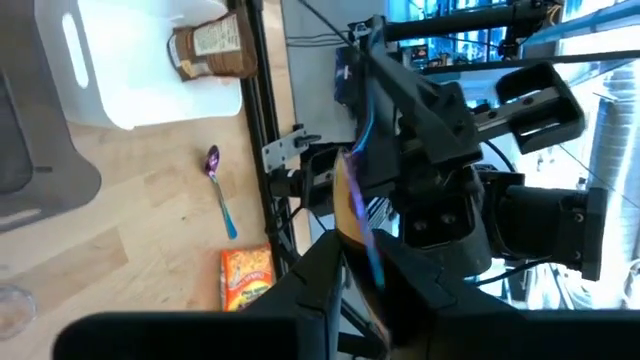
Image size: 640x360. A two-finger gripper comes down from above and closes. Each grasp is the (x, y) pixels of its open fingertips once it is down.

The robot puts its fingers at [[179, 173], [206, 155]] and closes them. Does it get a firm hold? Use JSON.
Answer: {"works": false, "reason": "finger_hits_object"}

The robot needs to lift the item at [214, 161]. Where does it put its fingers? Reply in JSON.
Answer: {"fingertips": [[190, 159], [223, 161]]}

